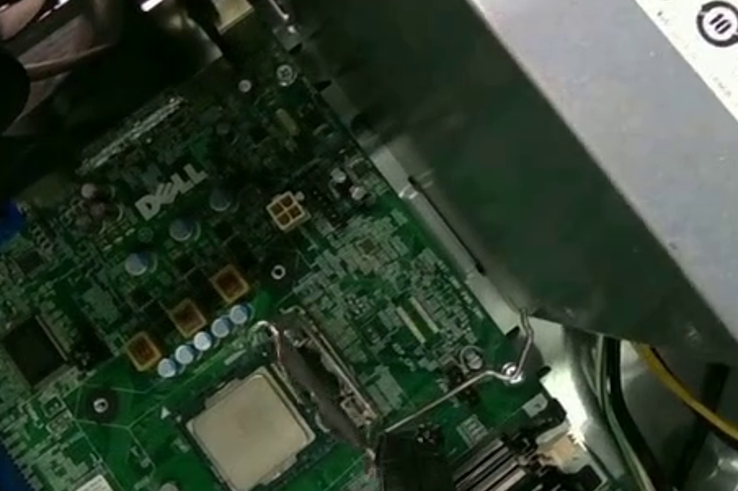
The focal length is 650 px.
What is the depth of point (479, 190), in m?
0.16
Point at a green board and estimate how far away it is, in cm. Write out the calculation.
Position in the image: (164, 211)
Edges: (25, 472), (389, 186)
Span in the image = sqrt((389 - 25)^2 + (472 - 186)^2) = 463 px
Real span ≈ 15.8 cm
Depth = focal length * real span / span in the image = 650 * 15.8 / 463 = 22.2 cm
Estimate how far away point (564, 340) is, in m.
0.23
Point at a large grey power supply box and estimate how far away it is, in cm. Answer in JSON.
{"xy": [613, 13], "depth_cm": 9.0}
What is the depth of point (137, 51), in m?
0.17
